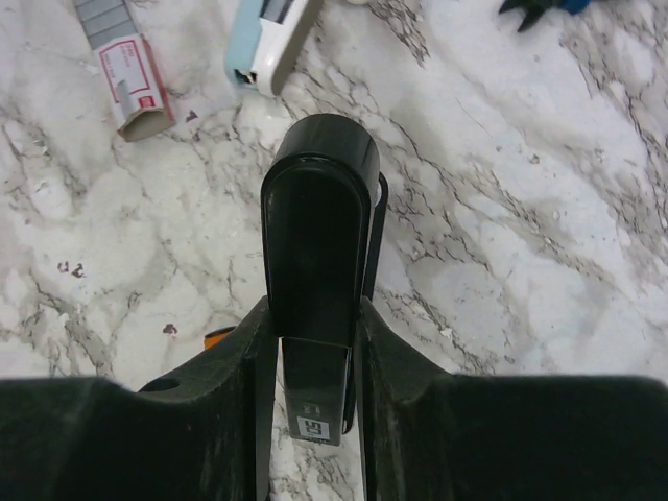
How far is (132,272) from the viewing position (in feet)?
0.934

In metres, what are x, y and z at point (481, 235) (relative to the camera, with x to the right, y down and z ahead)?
(0.098, -0.012, 0.277)

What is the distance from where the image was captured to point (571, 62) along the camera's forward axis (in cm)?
28.8

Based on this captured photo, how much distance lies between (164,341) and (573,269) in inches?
11.06

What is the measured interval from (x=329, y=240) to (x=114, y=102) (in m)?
0.249

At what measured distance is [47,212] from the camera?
0.960ft

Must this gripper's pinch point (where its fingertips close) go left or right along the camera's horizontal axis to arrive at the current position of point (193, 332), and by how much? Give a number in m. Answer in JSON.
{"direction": "left", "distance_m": 0.092}

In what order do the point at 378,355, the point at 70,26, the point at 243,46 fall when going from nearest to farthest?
the point at 378,355, the point at 243,46, the point at 70,26

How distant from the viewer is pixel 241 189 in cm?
28.8

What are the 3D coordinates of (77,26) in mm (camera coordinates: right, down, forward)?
(-198, -173, 308)

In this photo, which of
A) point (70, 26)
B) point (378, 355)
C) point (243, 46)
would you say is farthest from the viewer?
point (70, 26)

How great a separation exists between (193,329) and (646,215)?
1.041 feet

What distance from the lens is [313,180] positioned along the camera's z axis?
0.325 ft

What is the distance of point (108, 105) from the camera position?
0.300 metres

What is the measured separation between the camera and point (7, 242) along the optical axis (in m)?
0.291

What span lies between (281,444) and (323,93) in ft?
0.798

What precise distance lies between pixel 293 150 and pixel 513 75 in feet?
0.834

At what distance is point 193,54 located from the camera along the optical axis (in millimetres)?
302

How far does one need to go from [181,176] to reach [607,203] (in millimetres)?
297

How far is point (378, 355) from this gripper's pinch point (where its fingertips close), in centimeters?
6.1

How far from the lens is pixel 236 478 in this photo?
0.072 metres

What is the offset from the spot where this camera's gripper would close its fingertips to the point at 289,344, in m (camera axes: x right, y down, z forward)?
(-0.011, 0.012, -0.008)

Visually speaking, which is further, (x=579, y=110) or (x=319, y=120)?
(x=579, y=110)

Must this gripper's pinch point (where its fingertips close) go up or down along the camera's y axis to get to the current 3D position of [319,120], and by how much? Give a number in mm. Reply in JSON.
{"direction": "up", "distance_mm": 55}

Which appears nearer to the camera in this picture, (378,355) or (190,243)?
(378,355)

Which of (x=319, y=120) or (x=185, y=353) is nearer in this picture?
(x=319, y=120)

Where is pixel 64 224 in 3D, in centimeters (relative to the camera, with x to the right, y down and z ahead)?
(-19.6, -2.0, 29.1)
